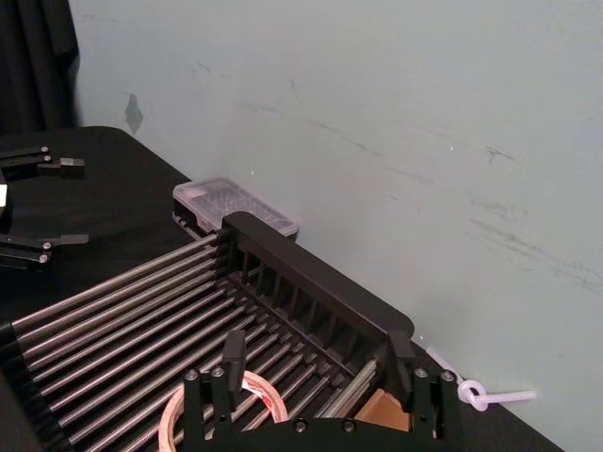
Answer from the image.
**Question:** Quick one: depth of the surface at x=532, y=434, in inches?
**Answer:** Looks like 13.1 inches.

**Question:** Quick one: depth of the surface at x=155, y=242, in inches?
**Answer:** Looks like 18.6 inches.

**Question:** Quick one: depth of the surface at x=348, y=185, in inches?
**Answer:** Looks like 15.9 inches.

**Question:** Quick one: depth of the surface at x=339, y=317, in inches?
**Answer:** Looks like 12.7 inches.

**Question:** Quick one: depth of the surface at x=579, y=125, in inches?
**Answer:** Looks like 9.8 inches.

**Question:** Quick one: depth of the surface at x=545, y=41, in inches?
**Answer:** Looks like 9.8 inches.

